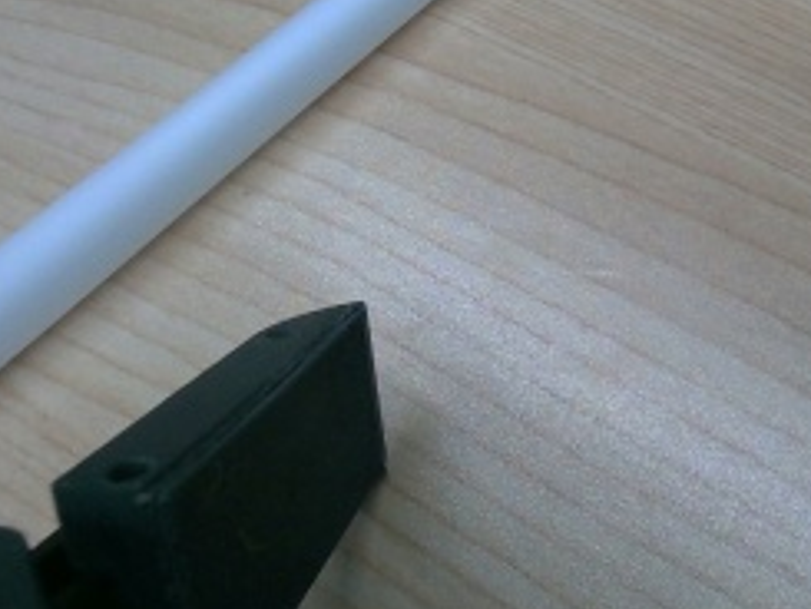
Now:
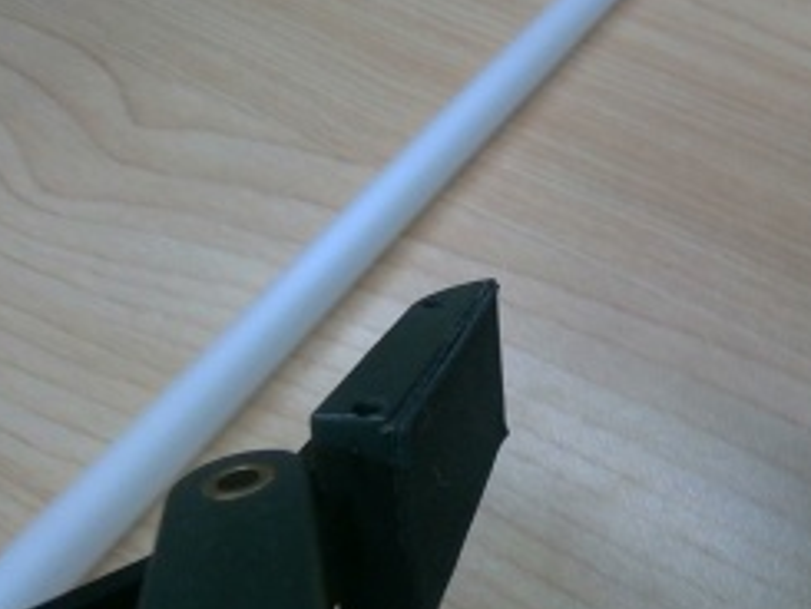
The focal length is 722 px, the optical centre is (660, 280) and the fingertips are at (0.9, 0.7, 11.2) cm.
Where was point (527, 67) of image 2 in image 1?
out of view
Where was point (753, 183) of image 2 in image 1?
out of view
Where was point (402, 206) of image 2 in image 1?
[363, 27]
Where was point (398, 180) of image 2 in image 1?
out of view
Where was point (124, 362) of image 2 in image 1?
[28, 176]
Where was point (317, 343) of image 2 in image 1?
[261, 166]
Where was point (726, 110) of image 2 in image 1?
out of view
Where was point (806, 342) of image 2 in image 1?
out of view
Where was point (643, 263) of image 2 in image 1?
[675, 98]
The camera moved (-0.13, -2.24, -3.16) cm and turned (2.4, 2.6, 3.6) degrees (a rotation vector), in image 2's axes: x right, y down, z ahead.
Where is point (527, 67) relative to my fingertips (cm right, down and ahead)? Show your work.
Same point in image 1: out of view, so can't triangulate
Depth by eye: about 17.5 cm
Right of the camera = (x - centre x) * depth / focal length = (527 - 660) * 17.5 / 722 = -3.2 cm
Down from the camera = (y - centre y) * depth / focal length = (67 - 280) * 17.5 / 722 = -5.2 cm
Offset = (right, down, depth) - fingertips = (-3.2, -5.2, 17.5) - (0.9, 0.7, 11.2) = (-4.1, -5.9, 6.3) cm
Between the fingers? no
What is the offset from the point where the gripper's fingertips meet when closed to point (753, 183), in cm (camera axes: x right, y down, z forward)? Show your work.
Same point in image 1: out of view, so can't triangulate
Depth by eye: about 16.7 cm
Right of the camera = (x - centre x) * depth / focal length = (753 - 660) * 16.7 / 722 = 2.2 cm
Down from the camera = (y - centre y) * depth / focal length = (183 - 280) * 16.7 / 722 = -2.2 cm
Offset = (right, down, depth) - fingertips = (2.2, -2.2, 16.7) - (0.9, 0.7, 11.2) = (1.3, -2.9, 5.5) cm
Between the fingers? no
